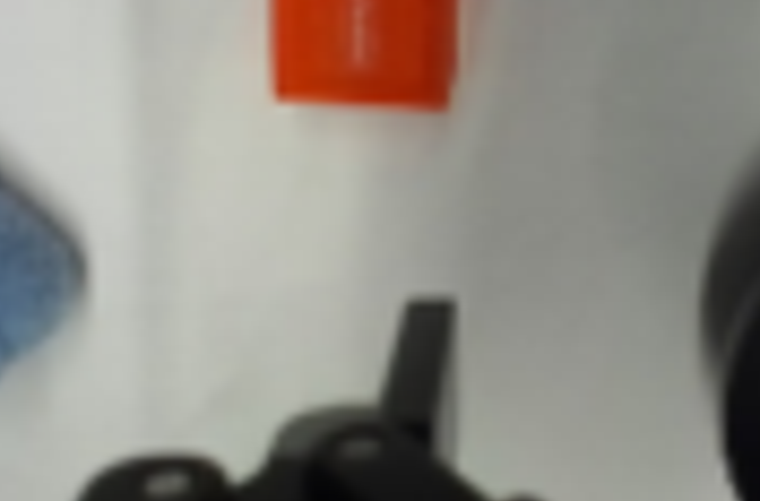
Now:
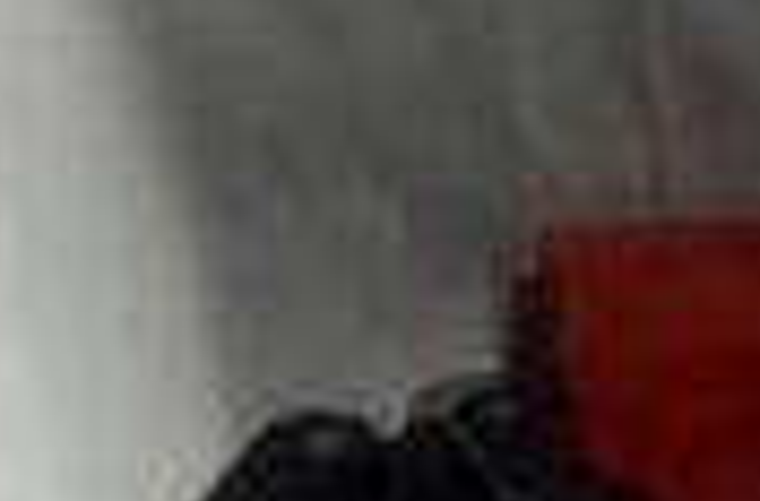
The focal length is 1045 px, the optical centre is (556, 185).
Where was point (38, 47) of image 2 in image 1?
out of view
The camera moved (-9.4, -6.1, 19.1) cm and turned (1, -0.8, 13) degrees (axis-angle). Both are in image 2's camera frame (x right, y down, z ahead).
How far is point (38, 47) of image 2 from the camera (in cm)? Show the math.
Match in image 1: out of view, so can't triangulate
Estimated depth ≈ 16.4 cm
